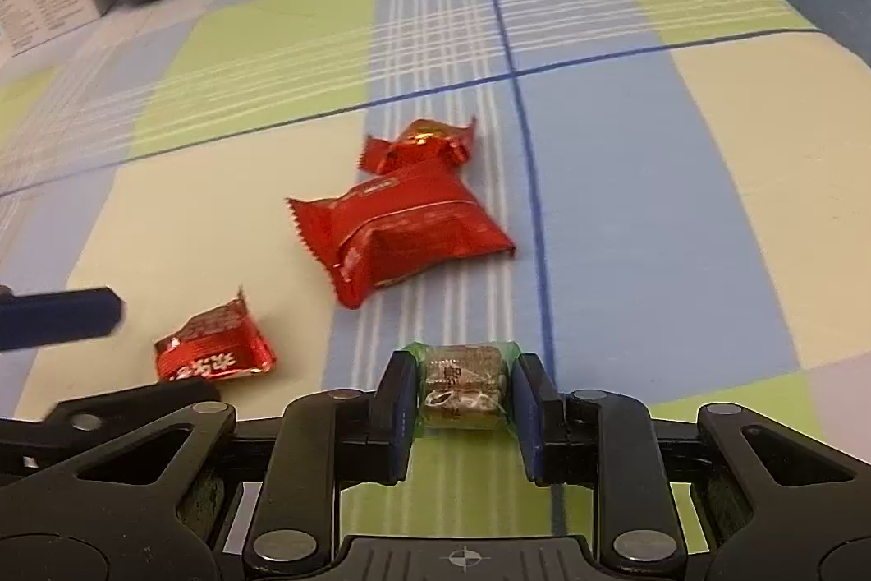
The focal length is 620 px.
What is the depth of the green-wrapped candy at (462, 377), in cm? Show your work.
Actual size: about 1.9 cm
Opposite edges: (462, 344), (462, 430)
Apparent size = 430 - 344 = 86 px
Depth = focal length * actual size / apparent size = 620 * 1.9 / 86 = 13.7 cm
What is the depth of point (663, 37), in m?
0.285
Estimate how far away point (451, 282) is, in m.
0.209
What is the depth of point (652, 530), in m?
0.059
